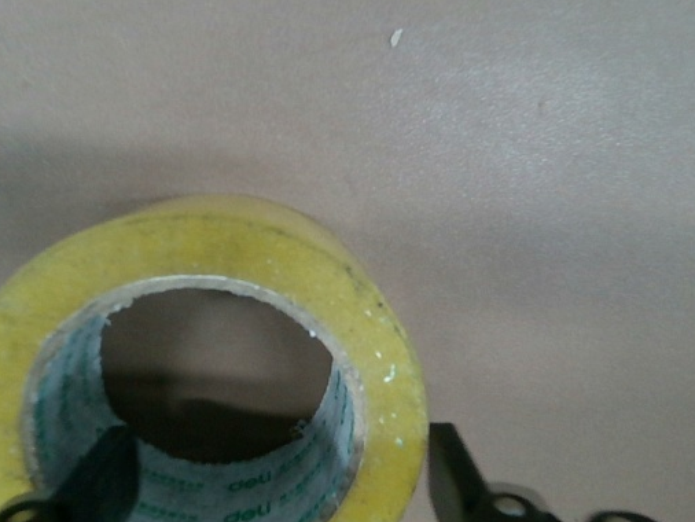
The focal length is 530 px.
Point (309, 10) and point (261, 294): which is further from the camera? point (309, 10)
What's the camera's distance to point (35, 342) (cm)? Leave out the unit. 11.6
I need the actual distance from point (261, 294) to point (282, 153), not the on-screen one. Give it in cm. Leave out the unit. 5.3
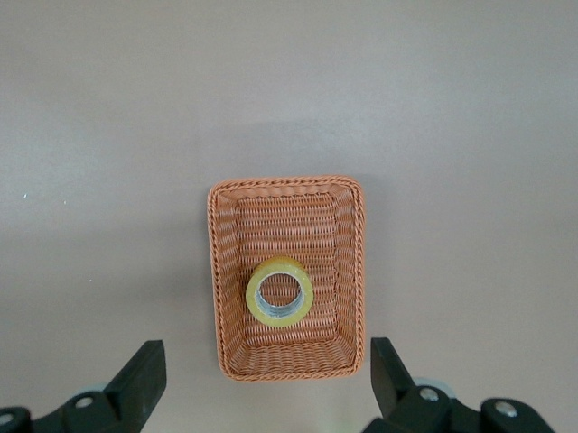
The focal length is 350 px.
What's the camera's distance to point (181, 244) (cm)? Leave out the unit. 61.3
I need the actual distance from point (73, 230) to point (202, 360), not the on-screen one. Give it in cm. Leave out the unit. 32.6
